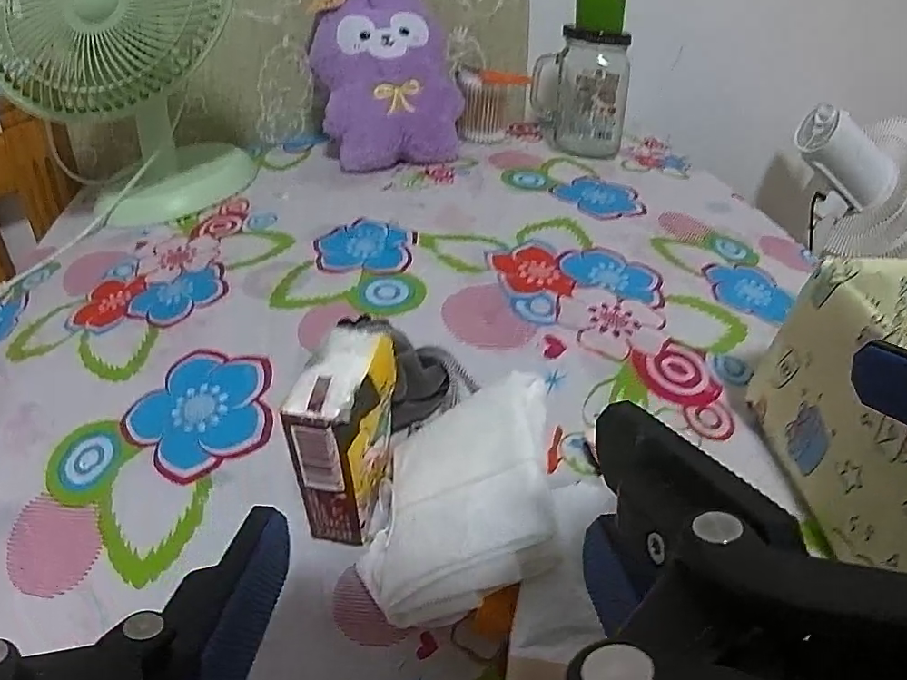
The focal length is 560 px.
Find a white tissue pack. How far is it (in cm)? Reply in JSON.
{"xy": [472, 490], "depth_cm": 18.2}
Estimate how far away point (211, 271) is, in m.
0.383
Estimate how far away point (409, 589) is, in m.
0.168
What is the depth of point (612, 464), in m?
0.104
